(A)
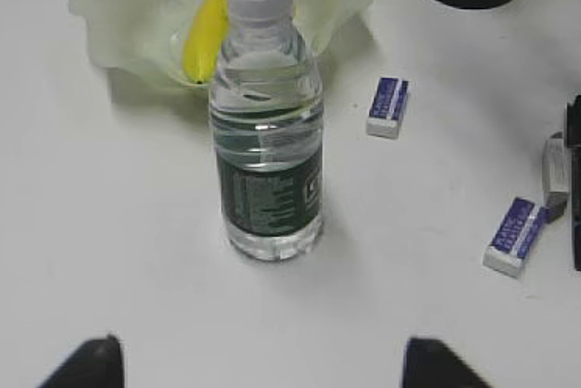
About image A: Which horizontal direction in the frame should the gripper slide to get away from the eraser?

left

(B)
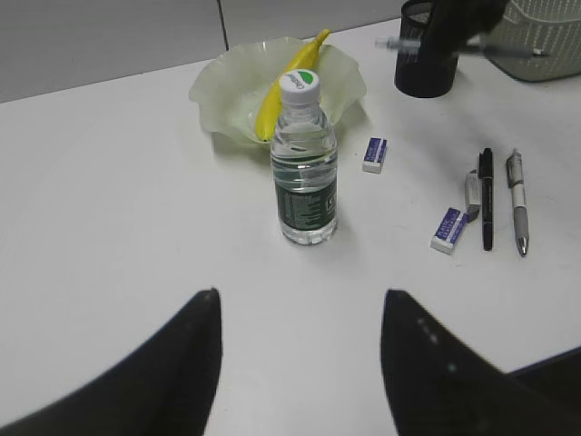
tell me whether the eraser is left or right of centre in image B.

right

